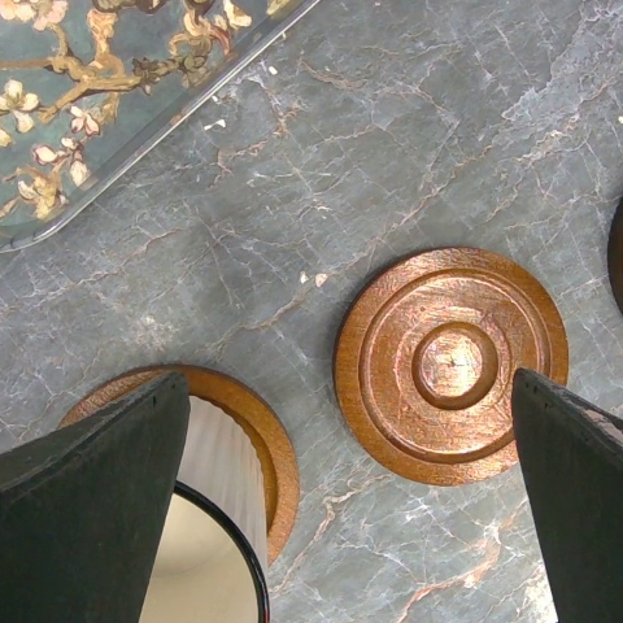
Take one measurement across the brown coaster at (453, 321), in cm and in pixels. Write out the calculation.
Actual size ≈ 10.9 cm
Edges: (383, 465), (511, 260)
Size in the image = sqrt((511 - 383)^2 + (465 - 260)^2) = 242 px
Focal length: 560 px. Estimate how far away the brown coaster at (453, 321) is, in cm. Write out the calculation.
Distance from the camera = focal length * actual size / size in the image = 560 * 10.9 / 242 = 25.2 cm
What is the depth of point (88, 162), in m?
0.228
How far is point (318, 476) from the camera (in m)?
0.259
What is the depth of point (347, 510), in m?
0.263
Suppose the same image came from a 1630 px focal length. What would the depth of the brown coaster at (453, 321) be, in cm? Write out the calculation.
Distance from the camera = focal length * actual size / size in the image = 1630 * 10.9 / 242 = 73.4 cm
